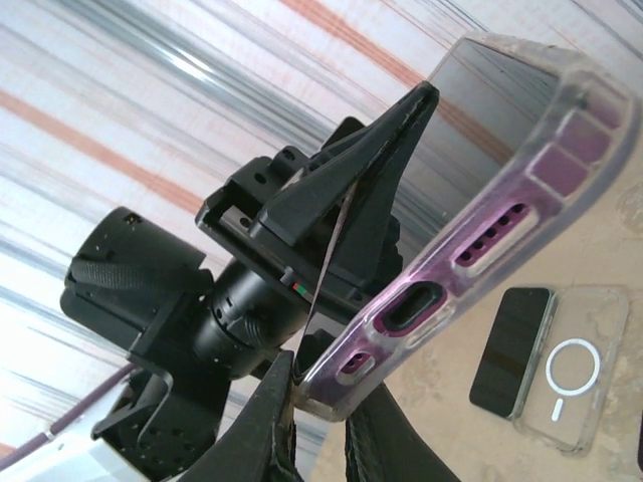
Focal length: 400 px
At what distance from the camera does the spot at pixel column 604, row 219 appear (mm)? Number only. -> 422
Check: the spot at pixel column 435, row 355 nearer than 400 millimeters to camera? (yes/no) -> no
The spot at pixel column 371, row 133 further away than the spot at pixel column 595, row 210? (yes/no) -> no
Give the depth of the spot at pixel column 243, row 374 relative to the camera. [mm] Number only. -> 244
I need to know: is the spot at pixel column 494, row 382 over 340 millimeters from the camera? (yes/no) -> yes
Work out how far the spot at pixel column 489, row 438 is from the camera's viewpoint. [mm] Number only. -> 411
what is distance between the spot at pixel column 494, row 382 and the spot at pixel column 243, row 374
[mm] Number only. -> 316
